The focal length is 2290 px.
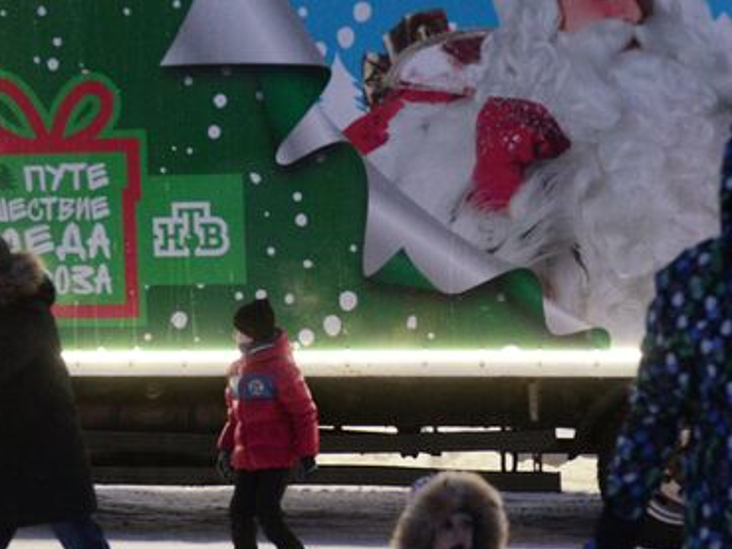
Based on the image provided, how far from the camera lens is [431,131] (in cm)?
1199

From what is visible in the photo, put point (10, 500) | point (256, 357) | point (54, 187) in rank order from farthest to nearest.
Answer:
point (54, 187), point (256, 357), point (10, 500)

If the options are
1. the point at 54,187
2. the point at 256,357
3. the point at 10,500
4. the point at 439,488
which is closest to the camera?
the point at 439,488

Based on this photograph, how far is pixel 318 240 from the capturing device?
12.2 meters

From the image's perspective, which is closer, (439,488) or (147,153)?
(439,488)

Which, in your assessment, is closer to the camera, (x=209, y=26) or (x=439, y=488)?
(x=439, y=488)

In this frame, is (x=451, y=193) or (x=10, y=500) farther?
(x=451, y=193)

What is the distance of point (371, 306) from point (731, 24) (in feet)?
7.72

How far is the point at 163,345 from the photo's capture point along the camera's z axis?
40.9 feet

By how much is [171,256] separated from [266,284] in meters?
0.56

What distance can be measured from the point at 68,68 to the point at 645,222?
328 centimetres

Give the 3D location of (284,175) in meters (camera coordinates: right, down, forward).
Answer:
(-0.43, -0.53, 12.22)

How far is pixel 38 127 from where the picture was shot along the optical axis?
1262 centimetres

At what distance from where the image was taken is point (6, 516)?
7.41 m

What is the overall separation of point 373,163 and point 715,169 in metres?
1.79

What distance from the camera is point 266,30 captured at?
1218cm

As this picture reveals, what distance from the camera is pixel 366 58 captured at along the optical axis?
12.1 metres

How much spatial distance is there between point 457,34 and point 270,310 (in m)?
2.09

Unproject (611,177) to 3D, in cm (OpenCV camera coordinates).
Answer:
(125, -50, 1176)

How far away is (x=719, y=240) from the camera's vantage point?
439cm

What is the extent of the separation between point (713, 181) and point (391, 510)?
4.07 metres

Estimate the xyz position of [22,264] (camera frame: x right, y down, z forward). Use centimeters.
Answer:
(-112, -3, 746)

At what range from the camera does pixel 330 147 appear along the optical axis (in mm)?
12143
